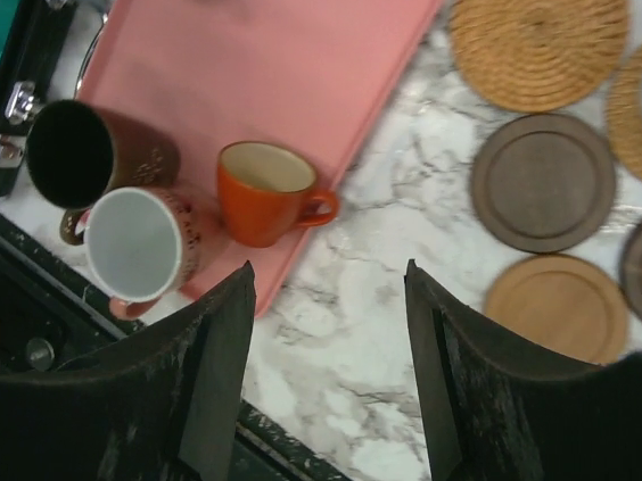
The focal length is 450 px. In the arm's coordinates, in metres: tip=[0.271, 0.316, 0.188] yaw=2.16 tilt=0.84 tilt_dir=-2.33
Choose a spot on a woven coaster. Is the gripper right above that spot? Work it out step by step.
Woven coaster: at (538, 24)
Where the gripper would land: (397, 233)
Gap right in the image: about 0.091 m
Gap up in the image: about 0.133 m
Image right, in the arm's axes = (cos(yaw), sin(yaw)) = (cos(2.16), sin(2.16)) = (-0.556, 0.831)
Image up, in the arm's axes = (-sin(yaw), cos(yaw)) = (-0.831, -0.556)
Move = gap right * image right + gap up * image up = 0.091 * (-0.556, 0.831) + 0.133 * (-0.831, -0.556) = (-0.161, 0.002) m
Target = tip + move = (0.271, 0.316) + (-0.161, 0.002) = (0.110, 0.318) m
Length of the move = sqrt((-0.161)^2 + 0.002^2) = 0.161 m
Lined up (within 0.02 m)? 0.161 >= 0.02, so no
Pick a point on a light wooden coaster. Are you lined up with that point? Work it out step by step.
Light wooden coaster: at (556, 308)
Where the gripper would land: (397, 233)
Gap right in the image: about 0.105 m
Gap up in the image: about -0.048 m
Image right, in the arm's axes = (cos(yaw), sin(yaw)) = (cos(2.16), sin(2.16)) = (-0.556, 0.831)
Image up, in the arm's axes = (-sin(yaw), cos(yaw)) = (-0.831, -0.556)
Move = gap right * image right + gap up * image up = 0.105 * (-0.556, 0.831) + (-0.048) * (-0.831, -0.556) = (-0.018, 0.114) m
Target = tip + move = (0.271, 0.316) + (-0.018, 0.114) = (0.253, 0.430) m
Length of the move = sqrt((-0.018)^2 + 0.114^2) = 0.115 m
Lined up (within 0.02 m)? 0.115 >= 0.02, so no
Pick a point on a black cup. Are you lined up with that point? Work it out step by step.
Black cup: at (77, 154)
Where the gripper would land: (397, 233)
Gap right in the image: about -0.205 m
Gap up in the image: about 0.057 m
Image right, in the arm's axes = (cos(yaw), sin(yaw)) = (cos(2.16), sin(2.16)) = (-0.556, 0.831)
Image up, in the arm's axes = (-sin(yaw), cos(yaw)) = (-0.831, -0.556)
Move = gap right * image right + gap up * image up = -0.205 * (-0.556, 0.831) + 0.057 * (-0.831, -0.556) = (0.067, -0.202) m
Target = tip + move = (0.271, 0.316) + (0.067, -0.202) = (0.338, 0.114) m
Length of the move = sqrt(0.067^2 + (-0.202)^2) = 0.213 m
Lined up (within 0.02 m)? 0.213 >= 0.02, so no
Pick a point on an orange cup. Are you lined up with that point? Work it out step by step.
Orange cup: at (266, 188)
Where the gripper would land: (397, 233)
Gap right in the image: about -0.073 m
Gap up in the image: about 0.032 m
Image right, in the arm's axes = (cos(yaw), sin(yaw)) = (cos(2.16), sin(2.16)) = (-0.556, 0.831)
Image up, in the arm's axes = (-sin(yaw), cos(yaw)) = (-0.831, -0.556)
Move = gap right * image right + gap up * image up = -0.073 * (-0.556, 0.831) + 0.032 * (-0.831, -0.556) = (0.014, -0.078) m
Target = tip + move = (0.271, 0.316) + (0.014, -0.078) = (0.285, 0.238) m
Length of the move = sqrt(0.014^2 + (-0.078)^2) = 0.079 m
Lined up (within 0.02 m)? 0.079 >= 0.02, so no
